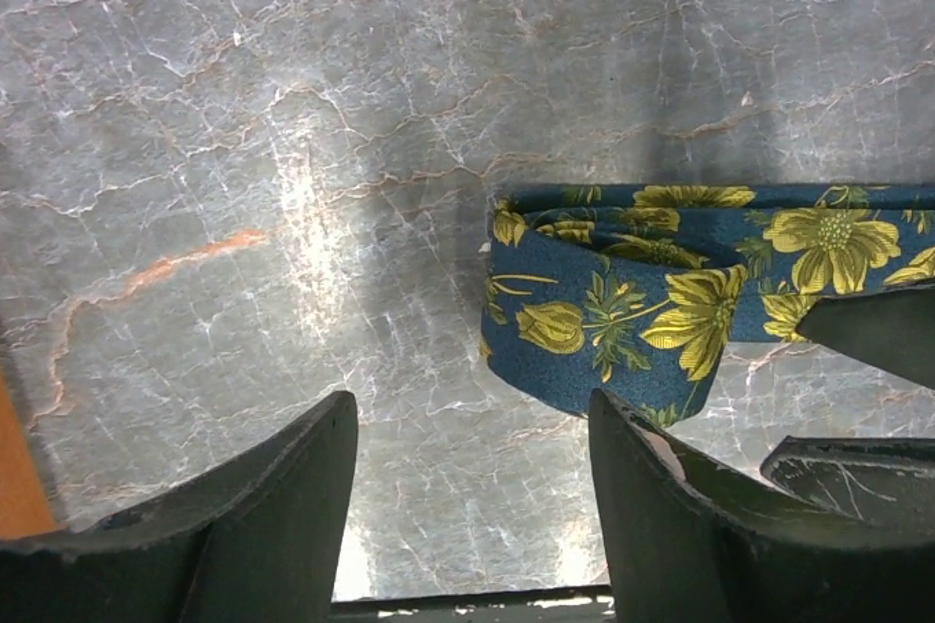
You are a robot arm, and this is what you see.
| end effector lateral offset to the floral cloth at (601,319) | 0.038 m to the right. |
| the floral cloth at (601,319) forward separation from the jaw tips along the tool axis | 0.030 m. |
